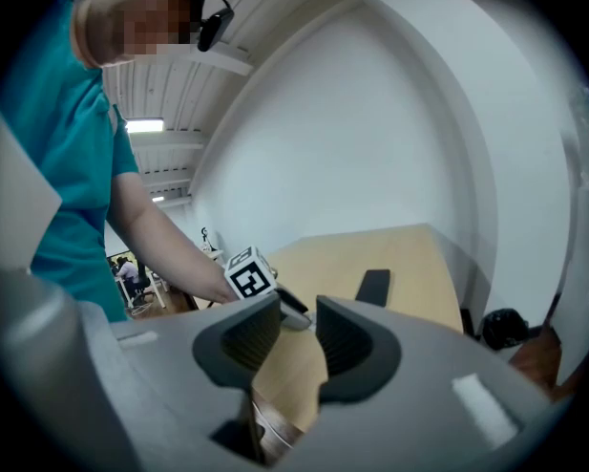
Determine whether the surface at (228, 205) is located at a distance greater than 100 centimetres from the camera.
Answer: Yep.
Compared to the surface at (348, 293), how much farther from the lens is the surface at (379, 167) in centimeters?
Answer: 42 centimetres.
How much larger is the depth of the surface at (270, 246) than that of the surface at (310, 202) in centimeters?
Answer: 58 centimetres.
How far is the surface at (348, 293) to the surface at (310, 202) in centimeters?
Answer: 96 centimetres.
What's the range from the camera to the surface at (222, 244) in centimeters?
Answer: 304 centimetres.
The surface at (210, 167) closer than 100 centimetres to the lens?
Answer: Nope.
